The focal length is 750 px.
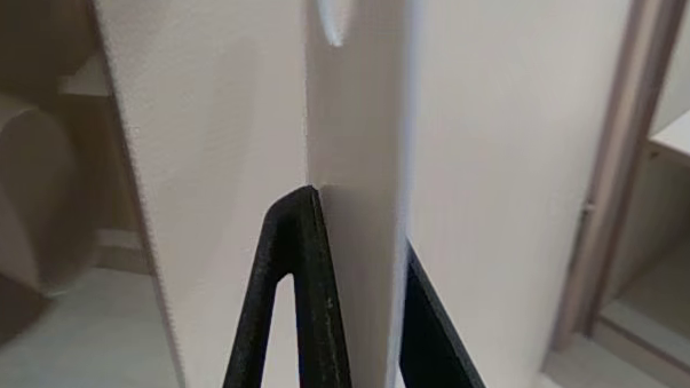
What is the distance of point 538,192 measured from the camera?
85.4cm

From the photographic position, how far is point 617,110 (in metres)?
0.986

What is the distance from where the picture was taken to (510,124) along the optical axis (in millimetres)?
686

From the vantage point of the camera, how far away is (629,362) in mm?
1258

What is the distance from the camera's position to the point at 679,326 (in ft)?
4.209

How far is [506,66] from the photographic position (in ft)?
2.057

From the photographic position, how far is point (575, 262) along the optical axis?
1137 millimetres

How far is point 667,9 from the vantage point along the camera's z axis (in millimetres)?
914
